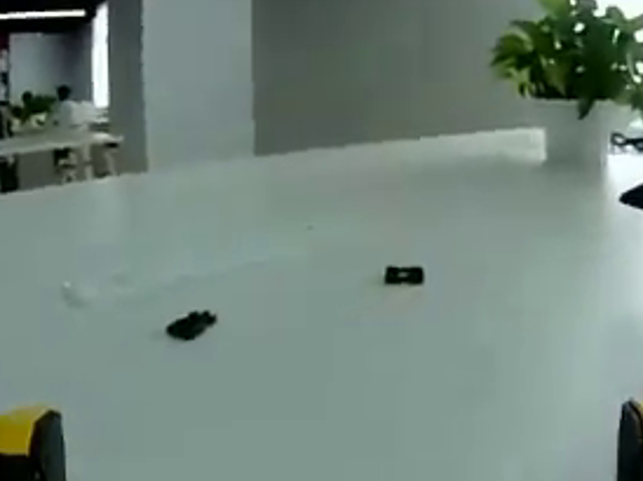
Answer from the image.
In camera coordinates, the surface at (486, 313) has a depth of 0.30 m.
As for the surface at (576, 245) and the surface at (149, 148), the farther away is the surface at (149, 148).
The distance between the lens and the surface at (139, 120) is 2.49 m.
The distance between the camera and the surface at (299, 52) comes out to 3.47 m.
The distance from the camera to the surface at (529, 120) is 2.32 m.
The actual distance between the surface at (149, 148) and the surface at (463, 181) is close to 2.14 m.
